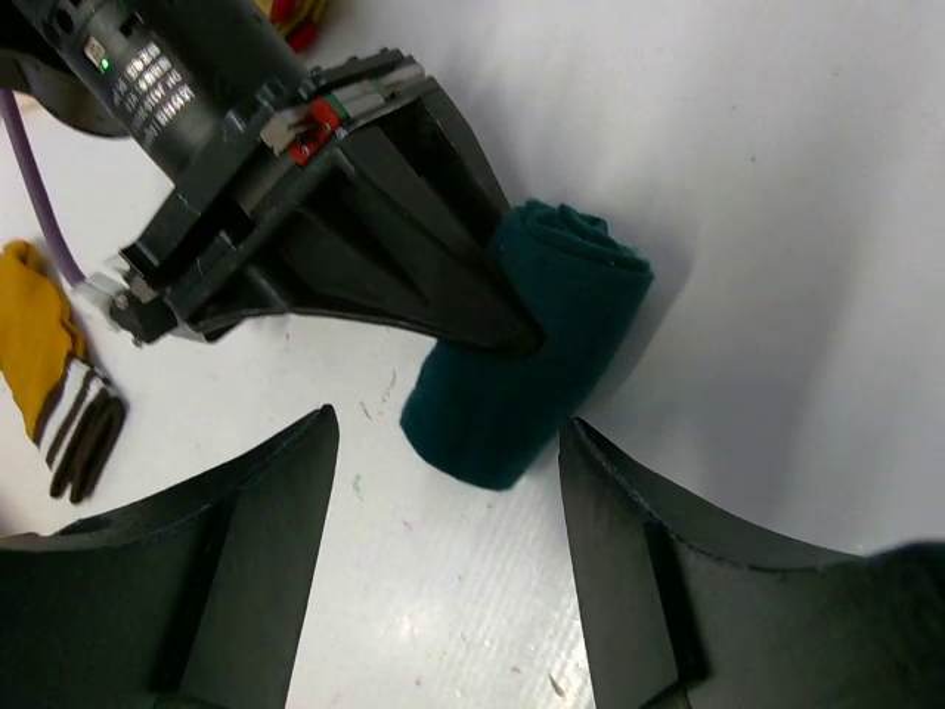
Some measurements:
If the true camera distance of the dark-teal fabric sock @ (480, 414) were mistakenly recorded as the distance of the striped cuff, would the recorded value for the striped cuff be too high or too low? Too low
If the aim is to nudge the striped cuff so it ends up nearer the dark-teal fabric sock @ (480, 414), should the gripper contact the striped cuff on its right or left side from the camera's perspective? Left
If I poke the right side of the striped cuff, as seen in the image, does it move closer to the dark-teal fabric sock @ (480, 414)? No
